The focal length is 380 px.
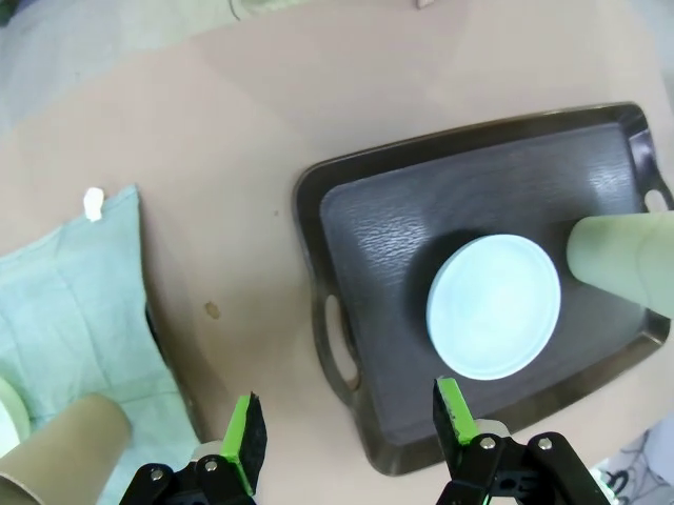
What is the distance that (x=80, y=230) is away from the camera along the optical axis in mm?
266

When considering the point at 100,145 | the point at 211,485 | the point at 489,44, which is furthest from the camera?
the point at 489,44

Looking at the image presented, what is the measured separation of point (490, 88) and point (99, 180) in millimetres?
364

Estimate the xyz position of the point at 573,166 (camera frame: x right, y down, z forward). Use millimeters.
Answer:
(257, -100, 341)

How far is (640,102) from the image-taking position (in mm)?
356

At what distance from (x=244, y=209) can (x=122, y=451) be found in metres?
0.251

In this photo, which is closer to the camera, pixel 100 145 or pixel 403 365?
pixel 100 145

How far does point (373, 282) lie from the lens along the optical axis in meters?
0.321

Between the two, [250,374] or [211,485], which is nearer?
[211,485]

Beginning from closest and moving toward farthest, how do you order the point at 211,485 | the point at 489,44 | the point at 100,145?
the point at 211,485, the point at 100,145, the point at 489,44

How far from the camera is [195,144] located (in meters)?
0.285

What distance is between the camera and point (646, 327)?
1.141ft

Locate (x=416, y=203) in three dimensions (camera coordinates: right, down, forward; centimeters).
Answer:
(7.3, -4.9, 31.8)

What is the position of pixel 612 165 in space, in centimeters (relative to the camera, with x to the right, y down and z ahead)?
(32.3, -10.9, 34.6)

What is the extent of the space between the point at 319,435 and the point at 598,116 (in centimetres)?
45.1

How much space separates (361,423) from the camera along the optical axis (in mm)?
332

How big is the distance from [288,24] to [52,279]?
0.298 meters

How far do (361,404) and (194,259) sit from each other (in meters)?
0.196

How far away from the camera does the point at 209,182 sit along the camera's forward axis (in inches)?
11.48

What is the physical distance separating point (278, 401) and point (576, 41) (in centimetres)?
51.5

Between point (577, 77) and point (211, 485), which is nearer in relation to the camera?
point (211, 485)

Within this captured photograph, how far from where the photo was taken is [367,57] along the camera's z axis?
29.9cm

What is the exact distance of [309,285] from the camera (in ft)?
1.031
